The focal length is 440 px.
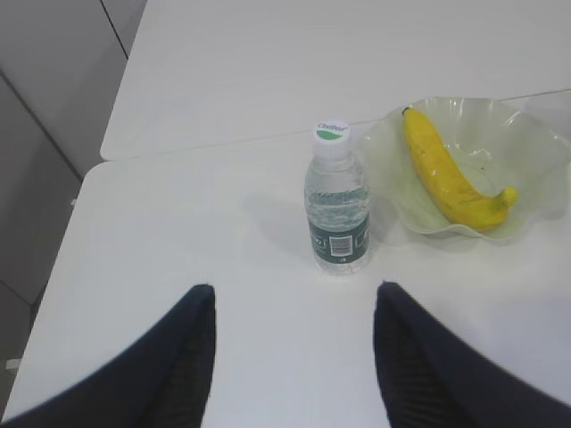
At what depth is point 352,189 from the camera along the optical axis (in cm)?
37.2

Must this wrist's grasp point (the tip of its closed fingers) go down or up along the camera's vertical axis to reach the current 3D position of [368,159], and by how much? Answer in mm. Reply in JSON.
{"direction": "up", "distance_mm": 77}

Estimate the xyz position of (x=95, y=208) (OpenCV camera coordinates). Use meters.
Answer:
(-0.247, 0.012, 0.573)

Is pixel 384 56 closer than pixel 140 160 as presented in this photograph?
No

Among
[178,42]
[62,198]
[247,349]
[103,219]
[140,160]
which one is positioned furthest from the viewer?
[62,198]

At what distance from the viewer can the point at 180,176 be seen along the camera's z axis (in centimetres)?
58.7

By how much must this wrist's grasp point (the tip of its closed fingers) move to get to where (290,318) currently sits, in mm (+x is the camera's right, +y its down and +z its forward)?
(3, 86, 312)

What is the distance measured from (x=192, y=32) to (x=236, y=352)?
2.105 ft

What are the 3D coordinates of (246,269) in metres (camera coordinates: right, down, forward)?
(-0.042, 0.077, 0.477)

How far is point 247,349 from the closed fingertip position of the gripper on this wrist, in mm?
320

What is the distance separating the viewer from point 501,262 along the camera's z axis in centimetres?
44.0

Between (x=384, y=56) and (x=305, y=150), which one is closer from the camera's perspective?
(x=305, y=150)

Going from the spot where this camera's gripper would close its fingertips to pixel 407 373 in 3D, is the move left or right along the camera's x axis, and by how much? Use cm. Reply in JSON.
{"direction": "right", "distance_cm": 2.3}

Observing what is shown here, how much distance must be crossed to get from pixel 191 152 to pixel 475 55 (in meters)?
0.446

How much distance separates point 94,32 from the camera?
109.7 centimetres

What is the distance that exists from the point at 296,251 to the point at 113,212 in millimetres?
249

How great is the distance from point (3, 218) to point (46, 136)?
28.7cm

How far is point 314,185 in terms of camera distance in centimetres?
37.4

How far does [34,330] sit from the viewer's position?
1.531ft

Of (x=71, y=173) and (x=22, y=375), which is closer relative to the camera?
(x=22, y=375)

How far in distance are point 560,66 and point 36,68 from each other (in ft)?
3.868

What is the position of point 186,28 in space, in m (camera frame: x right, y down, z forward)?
(-0.191, -0.331, 0.855)

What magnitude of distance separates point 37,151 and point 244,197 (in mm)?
991

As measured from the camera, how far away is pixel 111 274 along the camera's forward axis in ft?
1.642

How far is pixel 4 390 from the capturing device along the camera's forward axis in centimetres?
105.1

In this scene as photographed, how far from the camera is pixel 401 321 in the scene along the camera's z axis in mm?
95

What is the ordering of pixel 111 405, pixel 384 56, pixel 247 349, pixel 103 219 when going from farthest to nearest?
1. pixel 384 56
2. pixel 103 219
3. pixel 247 349
4. pixel 111 405
